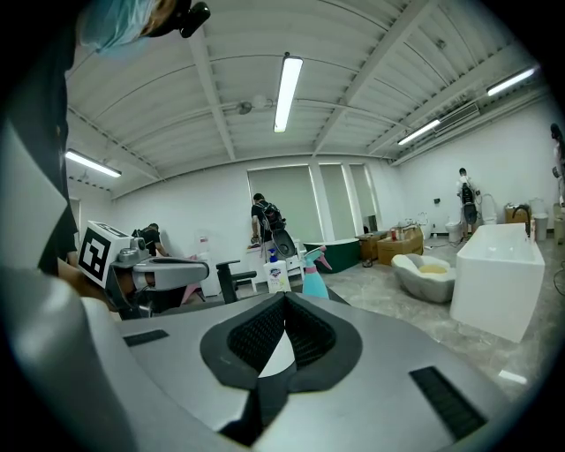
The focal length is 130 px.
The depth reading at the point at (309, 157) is 3.2m.
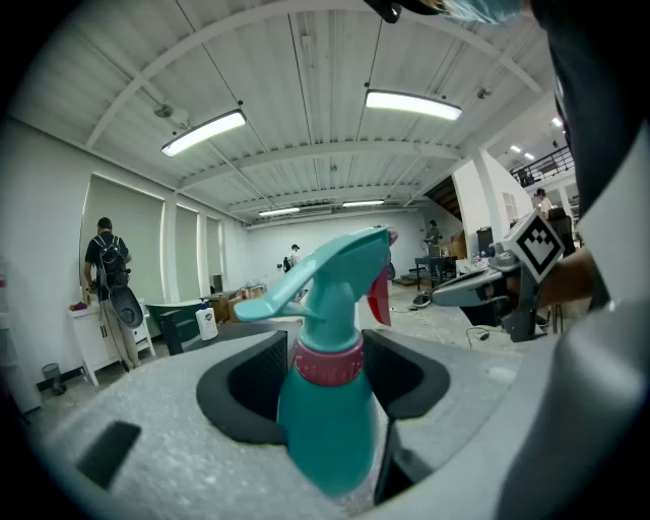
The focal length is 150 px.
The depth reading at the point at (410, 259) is 5.3m.
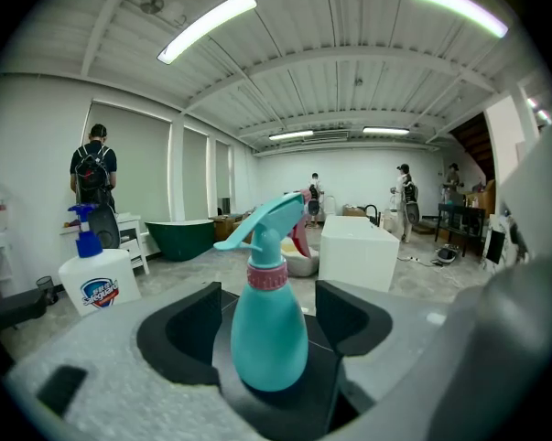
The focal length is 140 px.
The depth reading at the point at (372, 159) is 3.6m.
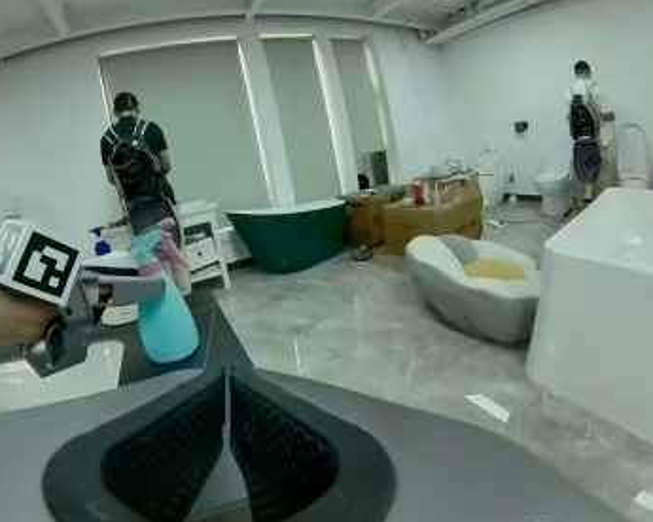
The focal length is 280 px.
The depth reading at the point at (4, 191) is 1.5m.
